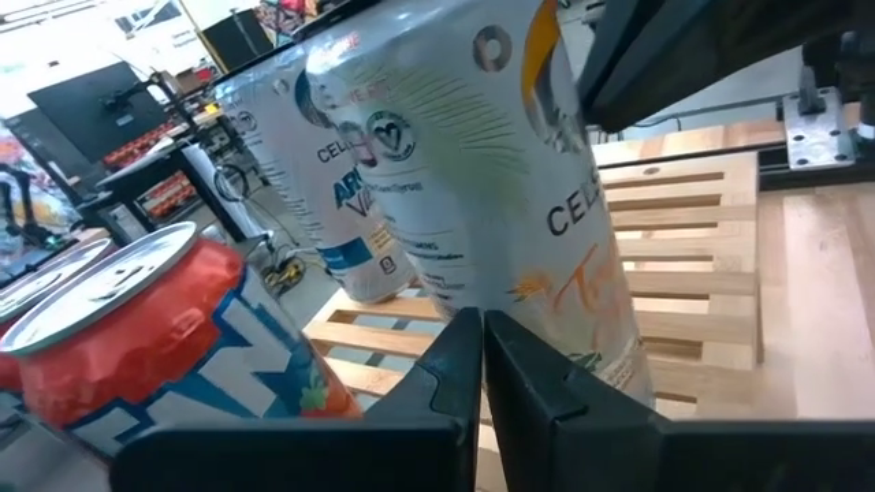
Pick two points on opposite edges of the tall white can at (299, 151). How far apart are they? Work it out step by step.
True span ≈ 14.9 cm
Endpoints: (256, 63), (372, 301)
Apparent span = √((372 - 256)² + (301 - 63)²) = 265 px
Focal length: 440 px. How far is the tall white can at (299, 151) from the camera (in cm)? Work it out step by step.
Depth = focal length · true span / apparent span = 440 · 14.9 / 265 = 24.7 cm
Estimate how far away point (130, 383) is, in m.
0.106
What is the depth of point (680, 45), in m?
0.107
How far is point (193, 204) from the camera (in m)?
3.943
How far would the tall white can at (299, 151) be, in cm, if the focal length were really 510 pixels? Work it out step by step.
Depth = focal length · true span / apparent span = 510 · 14.9 / 265 = 28.7 cm
